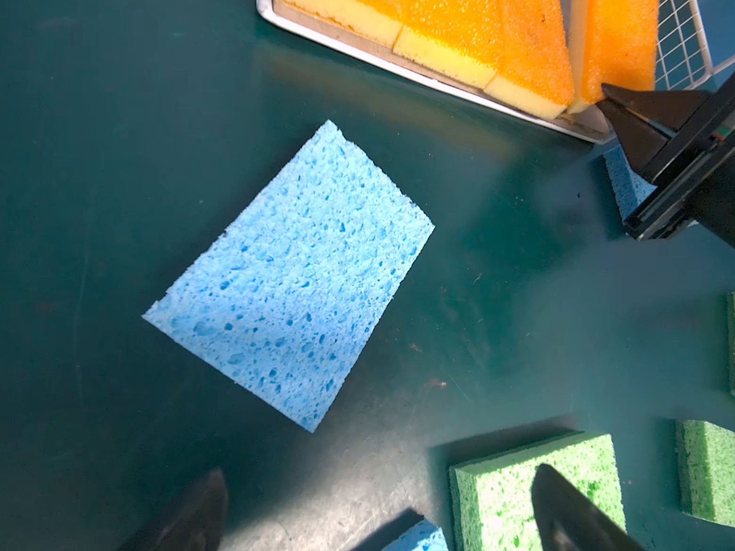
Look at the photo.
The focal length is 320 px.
- Along the image's horizontal axis, which side of the blue sponge at [276, 305] do the jaws fall on? Return JSON.
- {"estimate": "right"}
- Is the gripper to the right or left of the green sponge at [725, 462] in the image? Return JSON.
- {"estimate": "left"}
- Which vertical direction, in this photo, should the gripper move to put distance between itself and the blue sponge at [276, 305]? Return JSON.
- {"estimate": "down"}
- If the gripper picked up the blue sponge at [276, 305], would it bring it closer to the camera or farther from the camera to place it at the green sponge at [725, 462]? Return JSON.
- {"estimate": "farther"}
- Considering only the image's vertical axis, to reach the blue sponge at [276, 305], which way does the green sponge at [725, 462] need to move? Return JSON.
- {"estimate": "up"}
